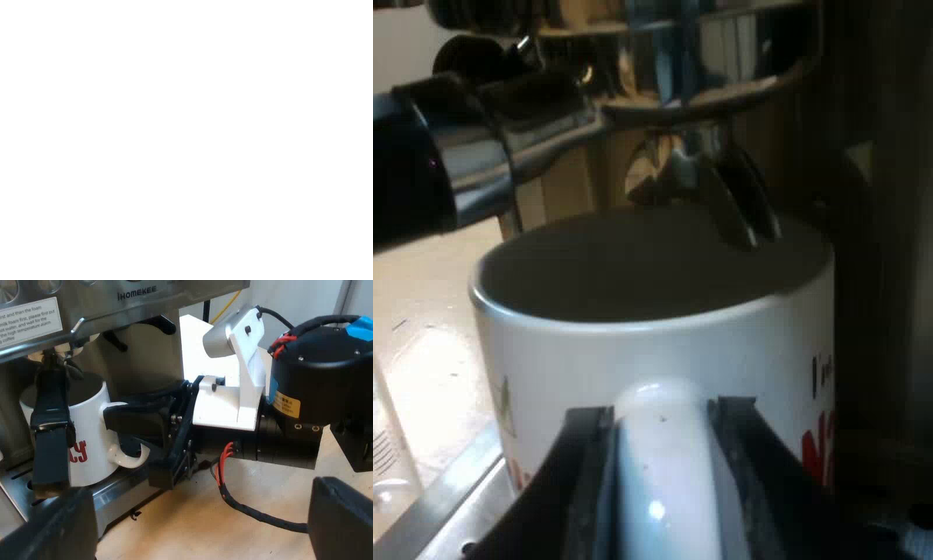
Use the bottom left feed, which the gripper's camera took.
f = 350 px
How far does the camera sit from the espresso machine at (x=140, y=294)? 290 millimetres
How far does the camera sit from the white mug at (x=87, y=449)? 354 millimetres
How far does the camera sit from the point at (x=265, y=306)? 1445 millimetres
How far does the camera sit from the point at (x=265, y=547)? 396 millimetres
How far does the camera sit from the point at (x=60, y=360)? 301 millimetres
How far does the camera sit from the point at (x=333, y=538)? 103 millimetres
